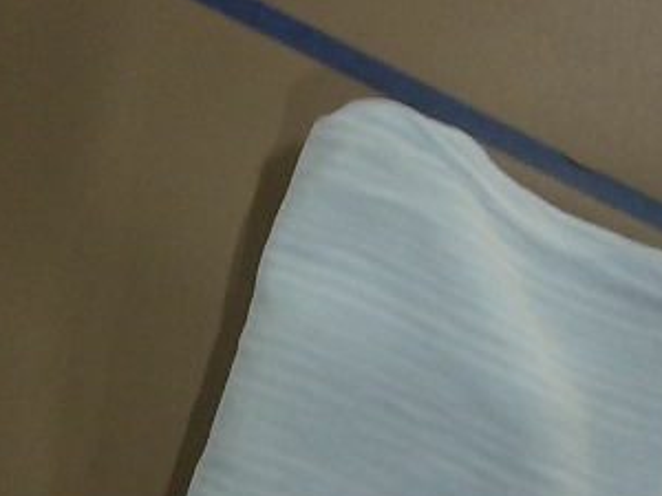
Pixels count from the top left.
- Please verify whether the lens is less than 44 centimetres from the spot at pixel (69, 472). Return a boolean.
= true
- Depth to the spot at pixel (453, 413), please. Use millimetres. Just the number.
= 291
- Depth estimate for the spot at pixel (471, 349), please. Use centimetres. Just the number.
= 29.5
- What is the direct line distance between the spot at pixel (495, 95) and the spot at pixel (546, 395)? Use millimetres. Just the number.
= 101
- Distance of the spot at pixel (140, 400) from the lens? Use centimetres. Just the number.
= 28.1
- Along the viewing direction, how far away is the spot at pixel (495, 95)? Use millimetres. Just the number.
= 337
